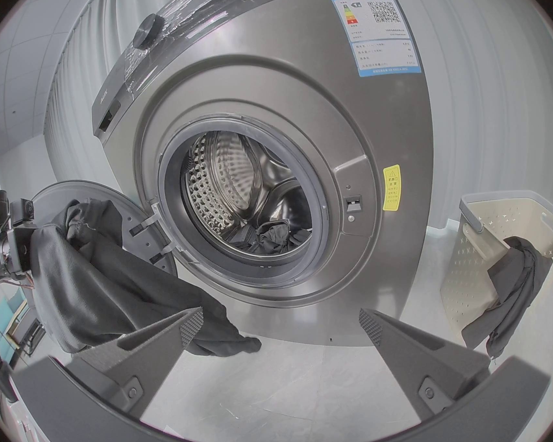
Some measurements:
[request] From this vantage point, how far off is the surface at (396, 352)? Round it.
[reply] 2 in
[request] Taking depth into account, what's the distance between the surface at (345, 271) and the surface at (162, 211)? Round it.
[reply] 15 in
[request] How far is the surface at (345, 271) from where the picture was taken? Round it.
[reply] 10 in
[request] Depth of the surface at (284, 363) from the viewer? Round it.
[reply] 15 in
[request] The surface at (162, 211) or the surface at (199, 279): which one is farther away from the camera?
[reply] The surface at (199, 279)
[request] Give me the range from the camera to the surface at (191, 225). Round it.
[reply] 15 in
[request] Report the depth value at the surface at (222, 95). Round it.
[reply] 7 in
